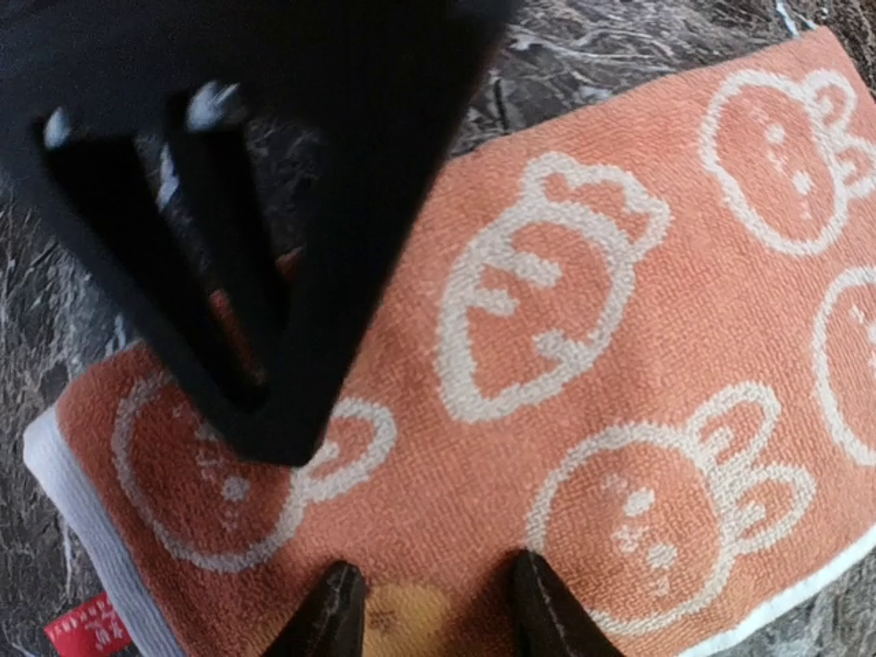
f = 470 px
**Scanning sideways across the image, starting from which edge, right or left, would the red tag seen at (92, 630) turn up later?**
right

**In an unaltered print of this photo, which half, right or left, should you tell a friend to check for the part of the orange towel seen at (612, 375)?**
right

